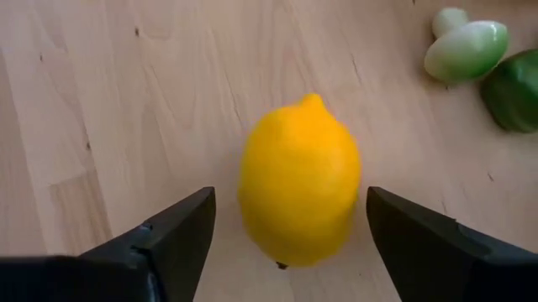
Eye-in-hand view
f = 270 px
### Turning the camera which way, right or left, would succeed in moving the mushroom toward the centre of the frame?
A. left B. right
B. right

### Which side should I shove the green pepper at column 508, row 88 from, right or left, so it slides out of the frame across the more distant side edge?
A. left B. right
B. right

### Is the mushroom most distant from the left or right edge of the photo?
A. right B. left
B. left

### Does the green pepper at column 508, row 88 sit sideways between the yellow lemon and the image's right edge?
A. no B. yes
B. yes

### A graduated filter darkens the photo progressively toward its bottom edge. Which of the green pepper at column 508, row 88 or the yellow lemon gets darkened more?
A. the green pepper B. the yellow lemon
B. the yellow lemon

